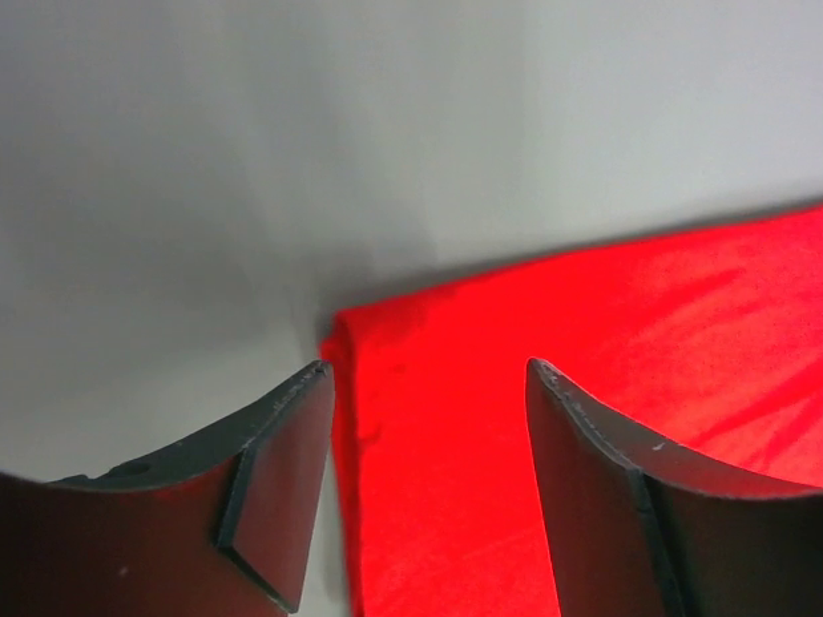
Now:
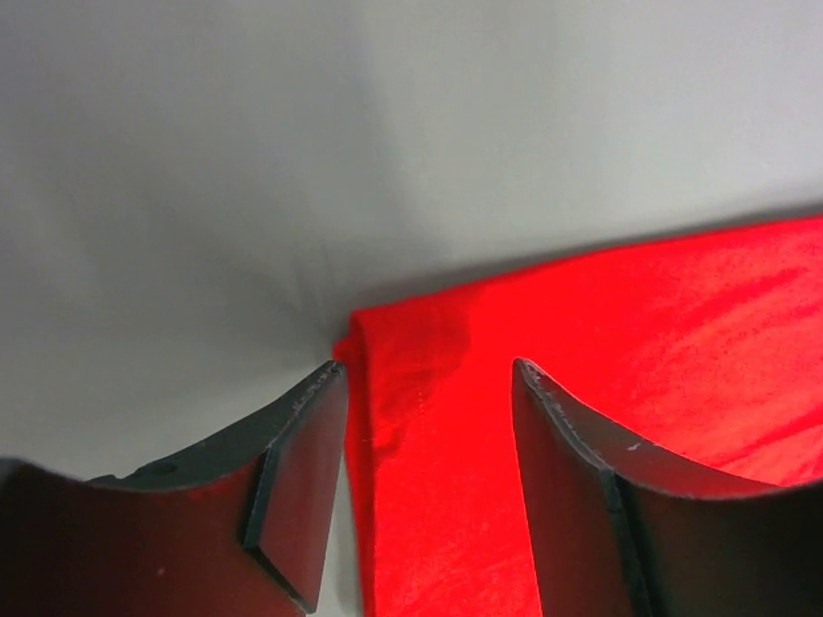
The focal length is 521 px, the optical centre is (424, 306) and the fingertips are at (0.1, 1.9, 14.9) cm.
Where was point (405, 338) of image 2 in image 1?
[387, 334]
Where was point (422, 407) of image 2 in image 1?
[406, 398]
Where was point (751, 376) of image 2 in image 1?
[702, 369]
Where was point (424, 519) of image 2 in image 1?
[408, 505]
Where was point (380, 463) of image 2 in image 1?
[365, 451]
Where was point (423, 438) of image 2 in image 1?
[406, 427]
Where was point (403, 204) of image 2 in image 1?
[382, 211]
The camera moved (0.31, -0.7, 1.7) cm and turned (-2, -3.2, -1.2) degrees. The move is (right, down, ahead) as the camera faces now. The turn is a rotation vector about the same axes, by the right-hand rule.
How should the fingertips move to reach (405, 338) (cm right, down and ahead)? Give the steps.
Same point in image 1: (387, 334)
Lens distortion: small
Without the rotation = (387, 334) rotated by (2, 3.2, 1.2) degrees = (416, 315)
Shift in y = 315 - 338 = -23 px
Pixels from centre = 315 - 306 = 9 px
Depth = (focal length * move down - pixels from centre * move ahead) / shift = (521 * (-0.7) - 9 * 1.7) / (-23) = (-364.7 - 15.3) / (-23) = -380 / (-23) = 16.5 cm
Right of the camera = (x - centre x) * depth / focal length = (405 - 424) * 16.5 / 521 = -0.6 cm
Down from the camera = (y - centre y) * depth / focal length = (338 - 306) * 16.5 / 521 = 1.0 cm
Offset = (right, down, depth) - fingertips = (-0.6, 1.0, 16.5) - (0.1, 1.9, 14.9) = (-0.7, -0.9, 1.6) cm
Between the fingers? no
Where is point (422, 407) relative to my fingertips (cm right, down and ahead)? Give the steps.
Same point in image 1: (406, 398)
Lens distortion: small
Without the rotation = (406, 398) rotated by (2, 3.2, 1.2) degrees = (433, 379)
Shift in y = 379 - 407 = -28 px
Pixels from centre = 379 - 306 = 73 px
Depth = (focal length * move down - pixels from centre * move ahead) / shift = (521 * (-0.7) - 73 * 1.7) / (-28) = (-364.7 - 124.1) / (-28) = -488.8 / (-28) = 17.5 cm
Right of the camera = (x - centre x) * depth / focal length = (422 - 424) * 17.5 / 521 = -0.1 cm
Down from the camera = (y - centre y) * depth / focal length = (407 - 306) * 17.5 / 521 = 3.4 cm
Offset = (right, down, depth) - fingertips = (-0.1, 3.4, 17.5) - (0.1, 1.9, 14.9) = (-0.2, 1.5, 2.6) cm
Between the fingers? no
